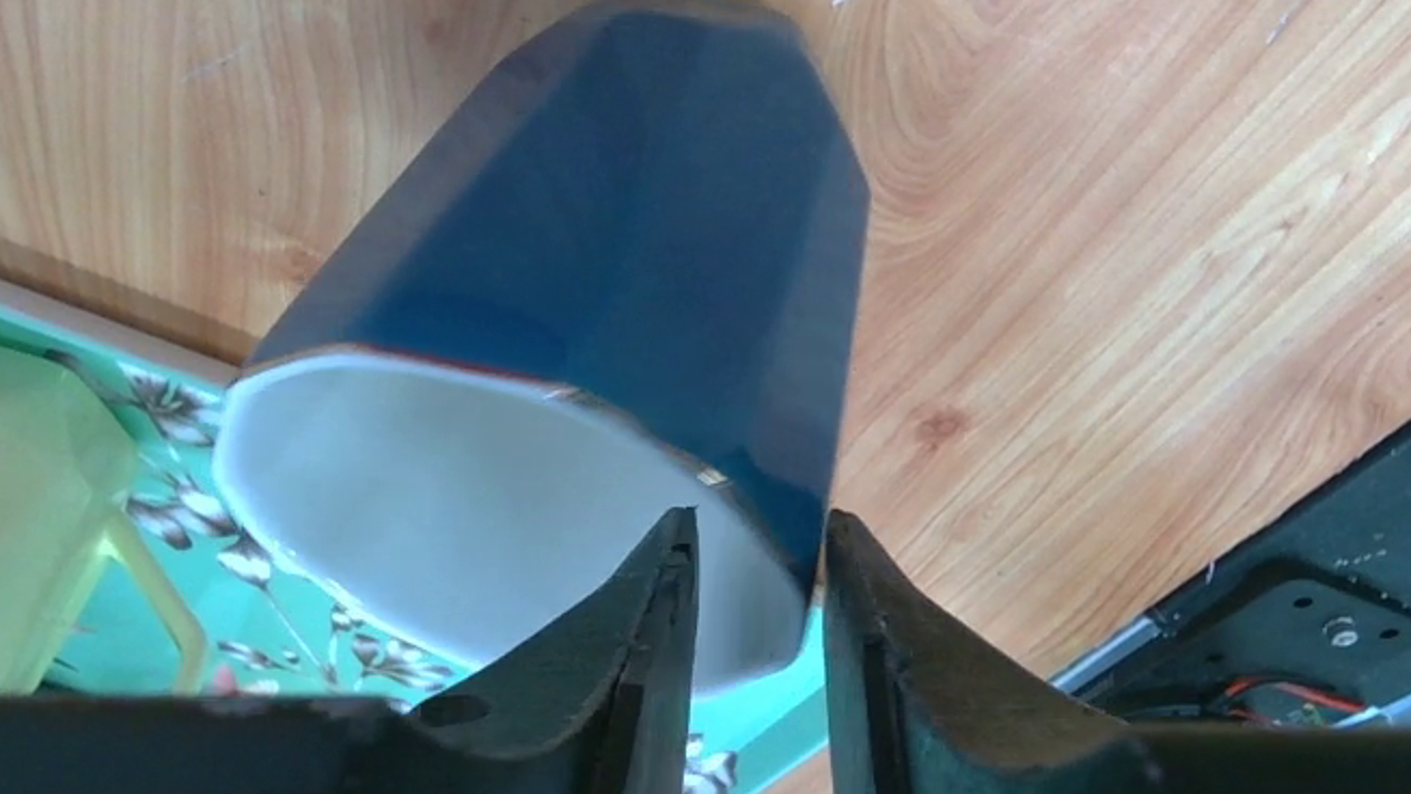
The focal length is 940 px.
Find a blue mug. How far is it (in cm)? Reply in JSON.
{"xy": [546, 367], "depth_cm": 11.6}
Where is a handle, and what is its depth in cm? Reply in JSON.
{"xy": [132, 555], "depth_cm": 24.5}
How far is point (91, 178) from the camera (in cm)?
21.7
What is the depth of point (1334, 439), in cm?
26.6
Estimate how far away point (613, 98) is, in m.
0.150
